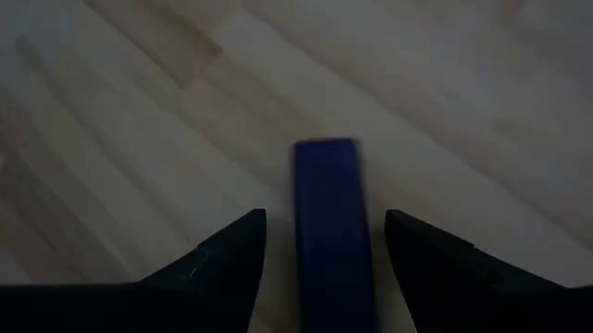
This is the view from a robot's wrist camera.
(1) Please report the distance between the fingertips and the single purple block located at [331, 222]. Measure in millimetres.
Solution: 10 mm.
